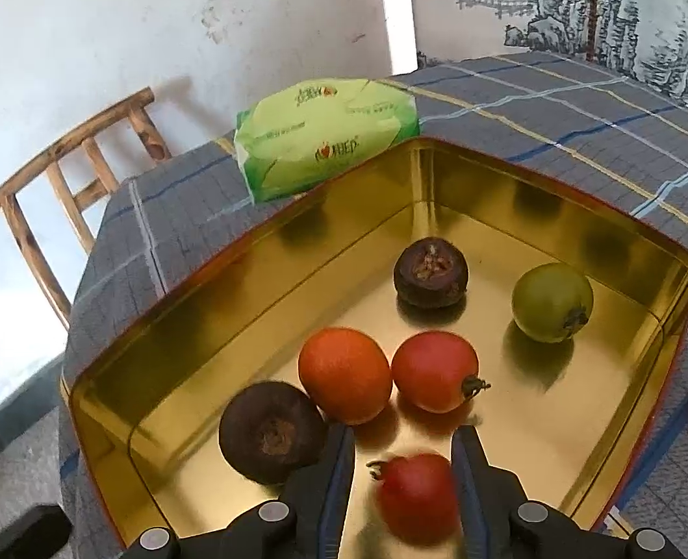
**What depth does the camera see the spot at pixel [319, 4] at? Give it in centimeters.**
~83.7 cm

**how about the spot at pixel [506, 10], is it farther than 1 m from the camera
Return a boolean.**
False

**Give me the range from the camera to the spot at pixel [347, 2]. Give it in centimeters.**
~86.4 cm

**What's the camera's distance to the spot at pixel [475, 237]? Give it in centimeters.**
~22.7 cm

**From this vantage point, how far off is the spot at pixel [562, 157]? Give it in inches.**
~11.2 in

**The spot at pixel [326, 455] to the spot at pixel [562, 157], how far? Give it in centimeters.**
~30.3 cm

